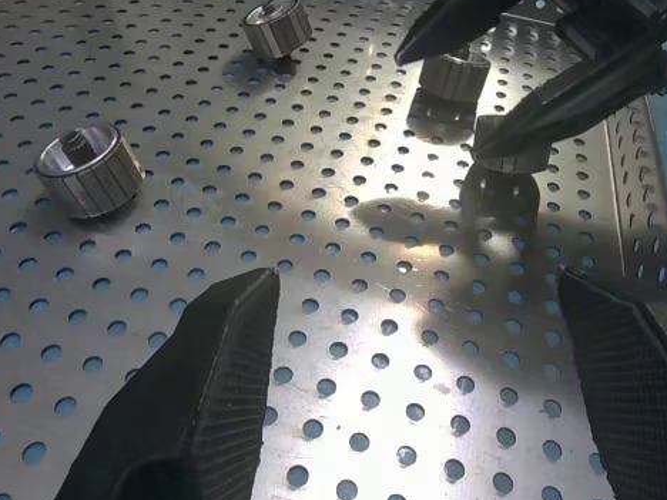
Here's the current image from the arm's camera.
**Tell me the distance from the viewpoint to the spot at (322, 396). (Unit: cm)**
I'd say 17.6 cm.

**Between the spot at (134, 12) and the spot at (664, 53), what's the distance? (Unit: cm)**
About 30.1 cm.

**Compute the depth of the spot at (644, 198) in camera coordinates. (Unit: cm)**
I'd say 22.4 cm.

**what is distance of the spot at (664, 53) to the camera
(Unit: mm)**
Somewhere near 189 mm.

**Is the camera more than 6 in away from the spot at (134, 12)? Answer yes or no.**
yes

